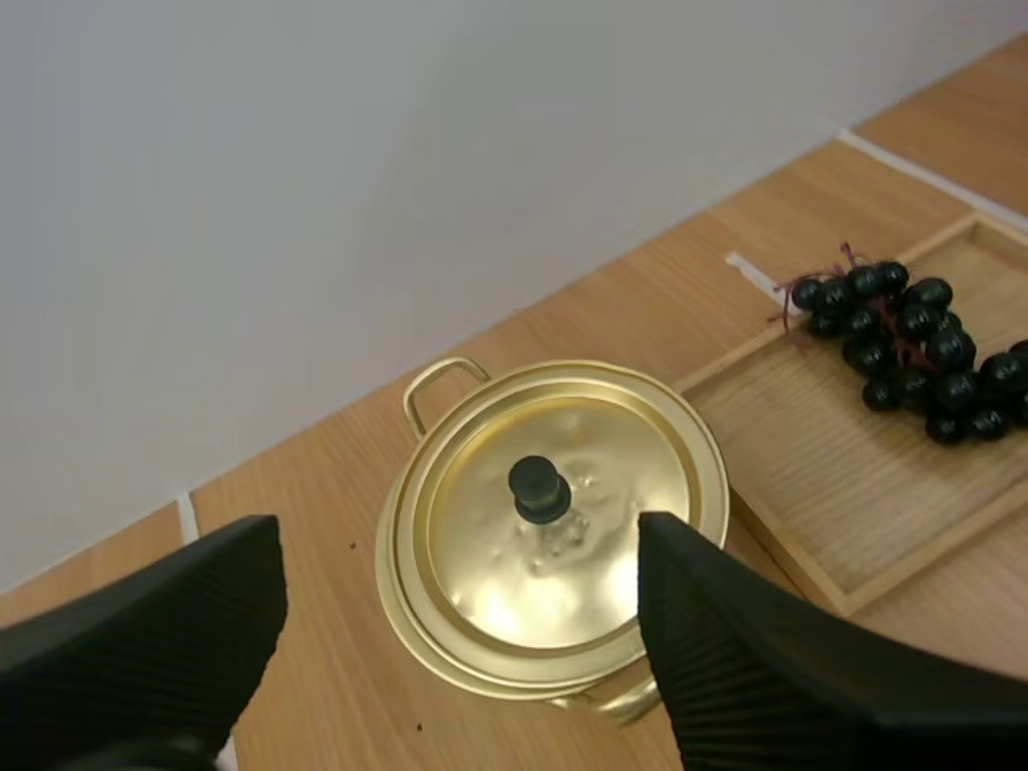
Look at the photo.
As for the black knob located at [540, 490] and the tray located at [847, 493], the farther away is the tray.
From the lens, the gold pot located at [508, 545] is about thirty centimetres away.
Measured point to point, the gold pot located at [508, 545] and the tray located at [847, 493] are nineteen centimetres apart.
